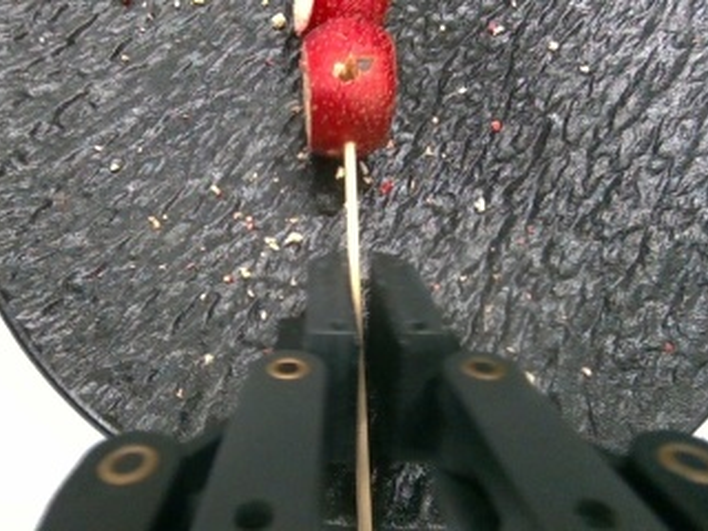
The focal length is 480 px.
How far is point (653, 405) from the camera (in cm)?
10.4
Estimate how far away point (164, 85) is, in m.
0.130
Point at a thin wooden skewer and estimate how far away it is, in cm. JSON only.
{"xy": [355, 226], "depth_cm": 12.2}
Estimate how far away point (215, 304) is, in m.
0.111
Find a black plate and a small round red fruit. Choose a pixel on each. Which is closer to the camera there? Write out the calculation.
Black plate: at (578, 222), depth ~ 12.7 cm
Small round red fruit: at (348, 49), depth ~ 10.0 cm
Compare the depths: 10.0 < 12.7
Answer: small round red fruit
